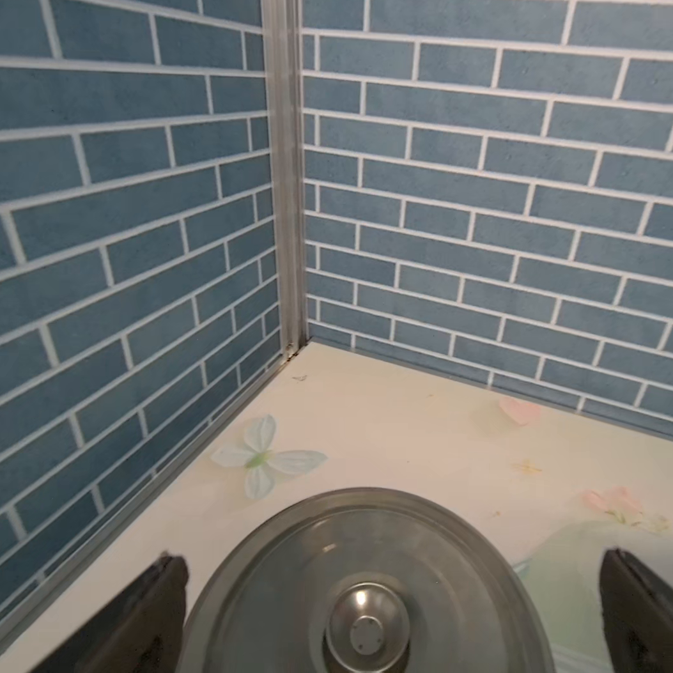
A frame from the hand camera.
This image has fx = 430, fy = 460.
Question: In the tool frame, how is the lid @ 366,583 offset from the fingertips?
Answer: Left 2.2 centimetres / down 25.1 centimetres / forward 15.8 centimetres

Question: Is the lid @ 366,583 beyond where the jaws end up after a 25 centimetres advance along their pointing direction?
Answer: No

